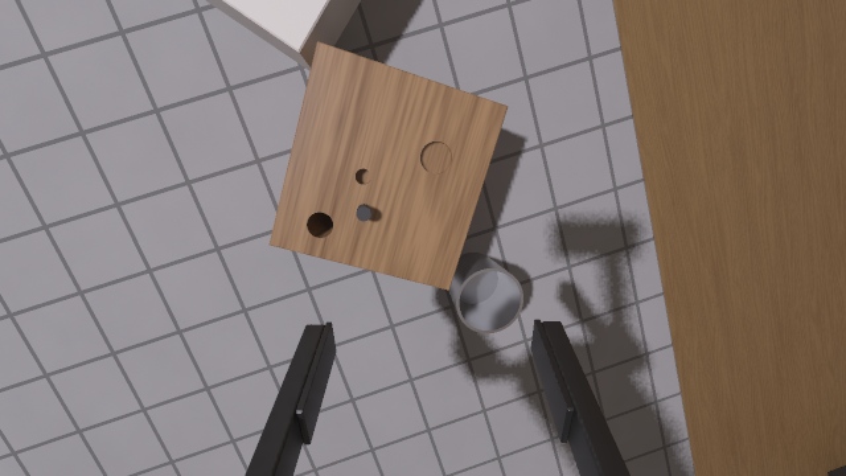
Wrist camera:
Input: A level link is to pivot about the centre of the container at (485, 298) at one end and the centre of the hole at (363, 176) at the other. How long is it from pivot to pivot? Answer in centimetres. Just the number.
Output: 9.7
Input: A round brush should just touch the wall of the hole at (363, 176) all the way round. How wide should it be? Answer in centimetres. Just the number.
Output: 0.7
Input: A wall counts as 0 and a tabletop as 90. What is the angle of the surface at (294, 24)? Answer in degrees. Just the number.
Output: 90
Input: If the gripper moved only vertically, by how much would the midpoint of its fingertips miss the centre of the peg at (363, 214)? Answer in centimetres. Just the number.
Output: 4.2
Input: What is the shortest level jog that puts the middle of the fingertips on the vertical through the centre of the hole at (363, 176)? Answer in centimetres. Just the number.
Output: 5.5
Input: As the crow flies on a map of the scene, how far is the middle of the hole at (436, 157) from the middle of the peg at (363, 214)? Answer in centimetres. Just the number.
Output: 4.1
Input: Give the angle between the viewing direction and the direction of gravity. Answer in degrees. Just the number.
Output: 14
